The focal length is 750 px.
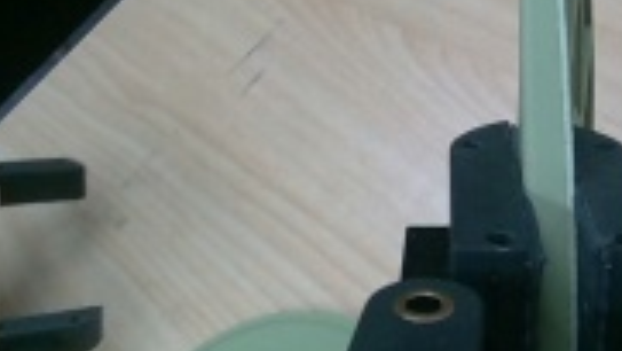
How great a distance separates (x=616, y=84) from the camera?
0.29 meters

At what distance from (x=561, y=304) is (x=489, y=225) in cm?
1.2

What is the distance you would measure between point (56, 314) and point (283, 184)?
109 mm

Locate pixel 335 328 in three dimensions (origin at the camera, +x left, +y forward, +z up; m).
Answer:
(-0.011, 0.301, -0.060)

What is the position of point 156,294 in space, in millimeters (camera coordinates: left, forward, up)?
(70, 376, -55)

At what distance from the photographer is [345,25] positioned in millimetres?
405

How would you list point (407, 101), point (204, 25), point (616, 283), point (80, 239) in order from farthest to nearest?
point (204, 25), point (80, 239), point (407, 101), point (616, 283)

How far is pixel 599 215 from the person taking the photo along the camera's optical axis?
8.3 cm

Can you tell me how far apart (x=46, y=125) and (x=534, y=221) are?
0.46 metres

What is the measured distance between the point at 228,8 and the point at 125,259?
0.16 m

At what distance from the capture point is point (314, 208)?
0.35 meters

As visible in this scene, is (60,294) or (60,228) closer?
(60,294)

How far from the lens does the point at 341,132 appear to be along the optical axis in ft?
1.20

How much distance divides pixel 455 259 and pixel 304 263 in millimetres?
259

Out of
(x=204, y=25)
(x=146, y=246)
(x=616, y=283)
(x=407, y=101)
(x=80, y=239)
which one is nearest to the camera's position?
(x=616, y=283)

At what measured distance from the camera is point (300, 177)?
365mm

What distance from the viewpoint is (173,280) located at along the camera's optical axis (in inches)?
14.75

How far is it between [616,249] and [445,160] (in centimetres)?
25.1

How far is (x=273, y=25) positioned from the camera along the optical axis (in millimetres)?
437

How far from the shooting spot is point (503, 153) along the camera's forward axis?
0.348 ft

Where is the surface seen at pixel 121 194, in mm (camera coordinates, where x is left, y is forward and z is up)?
(97, 428, -9)

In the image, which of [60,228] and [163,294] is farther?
[60,228]

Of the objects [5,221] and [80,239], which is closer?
[80,239]
